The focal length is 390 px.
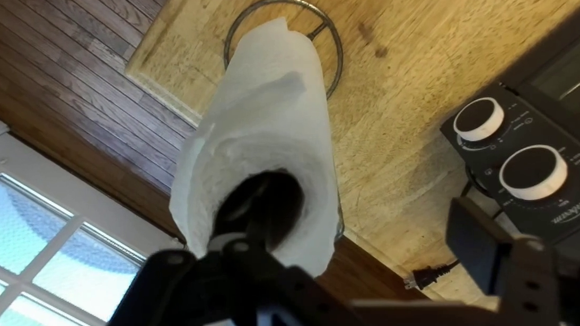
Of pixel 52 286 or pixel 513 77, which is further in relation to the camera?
pixel 52 286

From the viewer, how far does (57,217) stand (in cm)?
141.4

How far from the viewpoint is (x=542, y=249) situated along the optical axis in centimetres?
11.7

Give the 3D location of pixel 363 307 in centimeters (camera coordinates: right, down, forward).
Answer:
(1.8, 3.6, 9.5)

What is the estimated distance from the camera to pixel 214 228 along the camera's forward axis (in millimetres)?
163

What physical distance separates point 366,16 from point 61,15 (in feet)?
4.195

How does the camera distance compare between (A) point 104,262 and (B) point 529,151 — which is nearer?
(B) point 529,151

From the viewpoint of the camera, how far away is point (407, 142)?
45.0cm

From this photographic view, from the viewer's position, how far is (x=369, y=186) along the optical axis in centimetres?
48.1

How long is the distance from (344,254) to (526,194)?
151.3cm

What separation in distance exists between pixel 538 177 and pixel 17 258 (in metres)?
1.443

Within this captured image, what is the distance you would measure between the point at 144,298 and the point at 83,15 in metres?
1.459

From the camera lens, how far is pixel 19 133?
150.8 centimetres

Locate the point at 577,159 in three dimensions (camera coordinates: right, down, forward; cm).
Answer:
(20.6, -0.2, 28.0)

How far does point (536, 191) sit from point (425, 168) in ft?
0.621

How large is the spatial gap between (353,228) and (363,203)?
42 millimetres

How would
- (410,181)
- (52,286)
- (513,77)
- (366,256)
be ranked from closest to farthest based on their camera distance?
(513,77)
(410,181)
(52,286)
(366,256)

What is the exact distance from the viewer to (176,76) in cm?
42.9

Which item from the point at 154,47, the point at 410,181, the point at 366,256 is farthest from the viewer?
the point at 366,256

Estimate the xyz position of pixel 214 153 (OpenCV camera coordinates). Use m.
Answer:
(-0.030, -0.004, 0.153)

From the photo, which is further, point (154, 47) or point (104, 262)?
point (104, 262)

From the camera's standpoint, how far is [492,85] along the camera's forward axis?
38.9 cm

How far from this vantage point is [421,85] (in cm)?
41.8
